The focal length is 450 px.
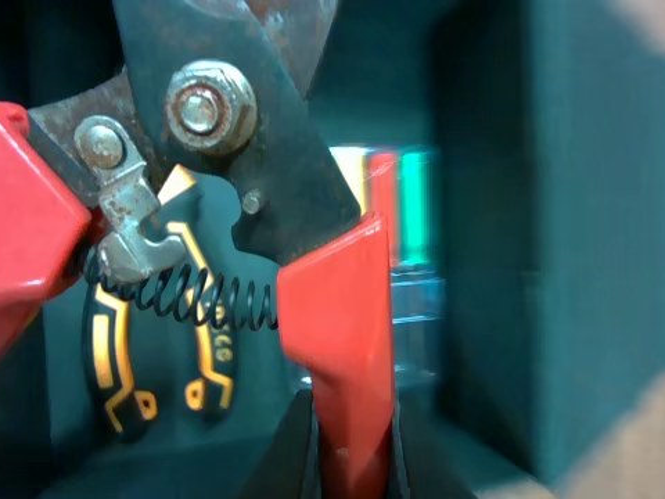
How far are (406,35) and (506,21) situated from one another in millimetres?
60

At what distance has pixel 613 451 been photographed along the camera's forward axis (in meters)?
0.264

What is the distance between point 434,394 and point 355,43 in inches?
6.73

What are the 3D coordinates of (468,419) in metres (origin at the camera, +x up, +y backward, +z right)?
(-0.074, -0.193, 0.060)

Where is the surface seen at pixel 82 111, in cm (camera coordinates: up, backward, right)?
(2.3, -7.5, -4.1)

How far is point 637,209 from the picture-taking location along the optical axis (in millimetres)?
262

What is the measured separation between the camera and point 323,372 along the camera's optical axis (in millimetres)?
74

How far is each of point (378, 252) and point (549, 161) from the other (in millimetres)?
107

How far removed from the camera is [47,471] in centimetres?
18.1

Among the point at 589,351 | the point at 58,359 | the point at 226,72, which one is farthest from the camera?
the point at 589,351

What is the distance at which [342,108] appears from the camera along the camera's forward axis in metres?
0.210

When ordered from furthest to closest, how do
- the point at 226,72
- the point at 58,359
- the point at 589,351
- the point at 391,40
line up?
1. the point at 589,351
2. the point at 391,40
3. the point at 58,359
4. the point at 226,72

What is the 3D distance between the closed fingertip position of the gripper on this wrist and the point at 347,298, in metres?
0.035

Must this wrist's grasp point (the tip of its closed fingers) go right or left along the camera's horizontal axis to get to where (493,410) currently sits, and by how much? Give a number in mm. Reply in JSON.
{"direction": "right", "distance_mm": 60}

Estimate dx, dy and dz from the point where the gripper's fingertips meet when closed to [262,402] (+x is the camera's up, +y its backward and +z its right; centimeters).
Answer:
(-3.4, -11.0, -3.6)

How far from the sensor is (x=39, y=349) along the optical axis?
0.591 feet

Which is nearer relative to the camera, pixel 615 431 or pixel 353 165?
pixel 353 165

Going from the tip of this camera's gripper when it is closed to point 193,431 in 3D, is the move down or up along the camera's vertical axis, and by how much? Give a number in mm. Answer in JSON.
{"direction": "down", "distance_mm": 44}

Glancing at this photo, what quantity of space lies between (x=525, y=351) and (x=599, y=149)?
0.520 feet

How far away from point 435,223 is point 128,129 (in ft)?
0.536

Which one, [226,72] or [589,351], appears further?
[589,351]

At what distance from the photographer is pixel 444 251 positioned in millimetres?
213

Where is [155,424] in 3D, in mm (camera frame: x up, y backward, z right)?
(-74, -192, -74)

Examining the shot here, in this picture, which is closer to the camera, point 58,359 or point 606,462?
point 58,359

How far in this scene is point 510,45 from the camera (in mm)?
164

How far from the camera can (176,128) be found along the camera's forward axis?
6.7 centimetres

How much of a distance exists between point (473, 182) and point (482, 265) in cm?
3.6
